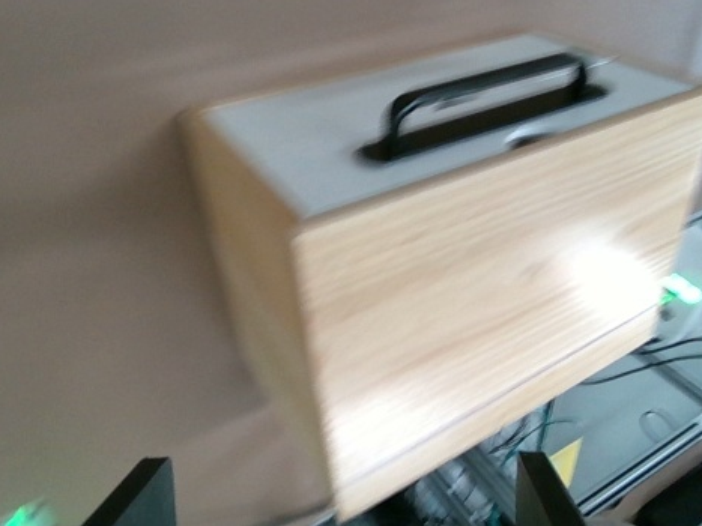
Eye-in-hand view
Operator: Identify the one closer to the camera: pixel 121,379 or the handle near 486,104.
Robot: The handle near 486,104
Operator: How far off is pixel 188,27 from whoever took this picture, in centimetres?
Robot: About 40.8 centimetres
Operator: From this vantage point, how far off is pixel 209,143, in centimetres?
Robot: About 41.1 centimetres
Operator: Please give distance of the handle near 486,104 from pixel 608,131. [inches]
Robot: About 3.2 inches
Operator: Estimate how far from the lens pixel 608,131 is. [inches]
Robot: About 14.3 inches
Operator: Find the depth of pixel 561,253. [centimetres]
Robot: About 40.7 centimetres
